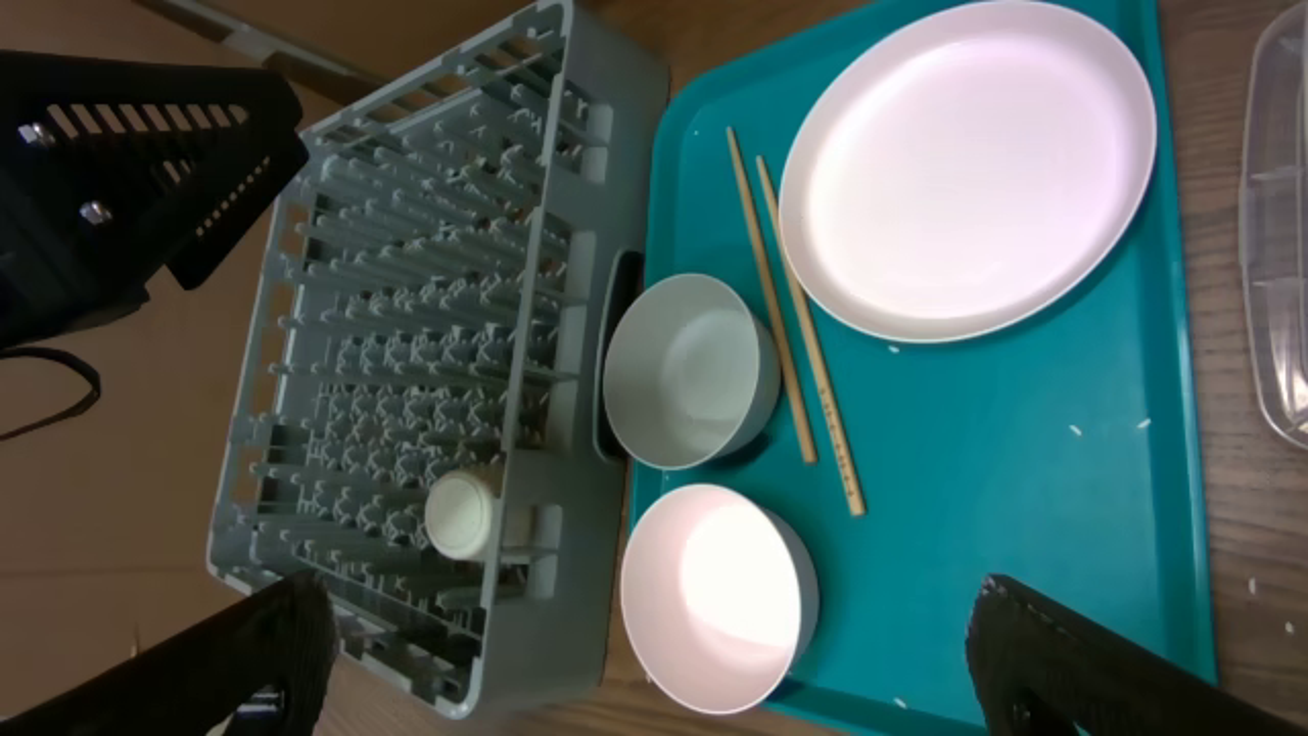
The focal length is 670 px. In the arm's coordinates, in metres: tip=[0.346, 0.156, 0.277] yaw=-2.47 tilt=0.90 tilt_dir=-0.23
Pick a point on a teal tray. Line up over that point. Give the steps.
Teal tray: pixel (1043, 503)
Spot straight below the gripper: (1022, 551)
Offset right in the picture: about 0.011 m
Offset up in the picture: about 0.022 m
Picture right, in the arm's axes = (cos(yaw), sin(yaw)) = (cos(-2.47), sin(-2.47)) = (-0.783, -0.622)
Picture up, in the arm's axes = (-sin(yaw), cos(yaw)) = (0.622, -0.783)
Move = offset right * picture right + offset up * picture up = 0.011 * (-0.783, -0.622) + 0.022 * (0.622, -0.783) = (0.005, -0.024) m
New position = tip + move = (0.346, 0.156) + (0.005, -0.024) = (0.351, 0.132) m
Length of the move = sqrt(0.005^2 + (-0.024)^2) = 0.025 m
Lined up before moving (within 0.02 m)? 0.025 >= 0.02, so no
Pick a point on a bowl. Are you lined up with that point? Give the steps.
Bowl: pixel (691, 371)
Spot straight below the gripper: (1022, 551)
Offset right in the picture: about -0.189 m
Offset up in the picture: about 0.114 m
Picture right, in the arm's axes = (cos(yaw), sin(yaw)) = (cos(-2.47), sin(-2.47)) = (-0.783, -0.622)
Picture up, in the arm's axes = (-sin(yaw), cos(yaw)) = (0.622, -0.783)
Move = offset right * picture right + offset up * picture up = -0.189 * (-0.783, -0.622) + 0.114 * (0.622, -0.783) = (0.219, 0.028) m
New position = tip + move = (0.346, 0.156) + (0.219, 0.028) = (0.565, 0.184) m
Length of the move = sqrt(0.219^2 + 0.028^2) = 0.221 m
Lined up (within 0.02 m)? 0.221 >= 0.02, so no
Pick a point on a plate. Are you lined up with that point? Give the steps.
Plate: pixel (969, 164)
Spot straight below the gripper: (1022, 551)
Offset right in the picture: about -0.001 m
Offset up in the picture: about 0.201 m
Picture right, in the arm's axes = (cos(yaw), sin(yaw)) = (cos(-2.47), sin(-2.47)) = (-0.783, -0.622)
Picture up, in the arm's axes = (-sin(yaw), cos(yaw)) = (0.622, -0.783)
Move = offset right * picture right + offset up * picture up = -0.001 * (-0.783, -0.622) + 0.201 * (0.622, -0.783) = (0.126, -0.157) m
New position = tip + move = (0.346, 0.156) + (0.126, -0.157) = (0.472, -0.001) m
Length of the move = sqrt(0.126^2 + (-0.157)^2) = 0.201 m
Lined up (within 0.02 m)? 0.201 >= 0.02, so no
